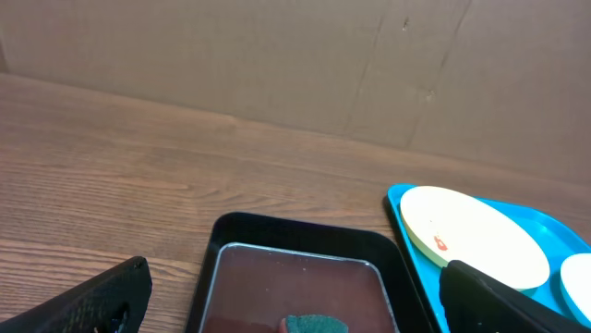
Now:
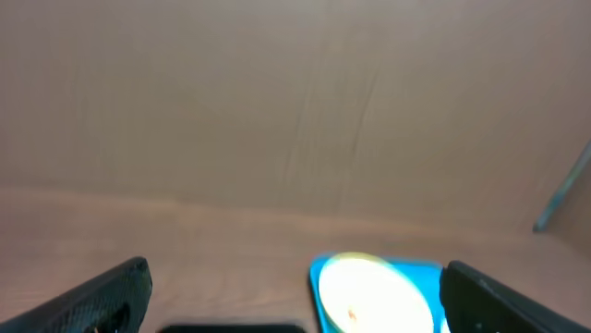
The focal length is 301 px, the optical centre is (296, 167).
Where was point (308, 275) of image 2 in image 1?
[386, 198]
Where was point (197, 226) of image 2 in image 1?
[257, 140]
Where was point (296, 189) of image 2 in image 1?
[367, 114]
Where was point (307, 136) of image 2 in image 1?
[386, 47]
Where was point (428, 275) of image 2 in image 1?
[525, 213]
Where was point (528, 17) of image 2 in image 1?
out of view
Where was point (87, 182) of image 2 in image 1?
[145, 91]
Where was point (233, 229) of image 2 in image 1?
[296, 147]
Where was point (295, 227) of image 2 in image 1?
[364, 153]
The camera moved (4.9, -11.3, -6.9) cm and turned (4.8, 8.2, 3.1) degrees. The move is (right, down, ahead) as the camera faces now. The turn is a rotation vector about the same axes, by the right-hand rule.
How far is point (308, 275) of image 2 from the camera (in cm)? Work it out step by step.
In image 1: (386, 198)
Lens distortion: small
Corrected for the turn = (386, 198) rotated by (-4.8, -8.2, -3.1) degrees = (344, 219)
Shift in y = 219 − 275 = -56 px
Pixels from centre = 219 − 167 = 52 px
Depth = (focal length × move down − pixels from centre × move ahead) ÷ shift = (301 × (-11.3) − 52 × (-6.9)) ÷ (-56) = (-3401.3 − (-358.8)) ÷ (-56) = -3042.5 ÷ (-56) = 54.3 cm
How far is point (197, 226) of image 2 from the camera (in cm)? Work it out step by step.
In image 1: (257, 140)
Lens distortion: small
Corrected for the turn = (257, 140) rotated by (-4.8, -8.2, -3.1) degrees = (212, 168)
Shift in y = 168 − 226 = -58 px
Pixels from centre = 168 − 167 = 1 px
Depth = (focal length × move down − pixels from centre × move ahead) ÷ shift = (301 × (-11.3) − 1 × (-6.9)) ÷ (-58) = (-3401.3 − (-6.9)) ÷ (-58) = -3394.4 ÷ (-58) = 58.5 cm
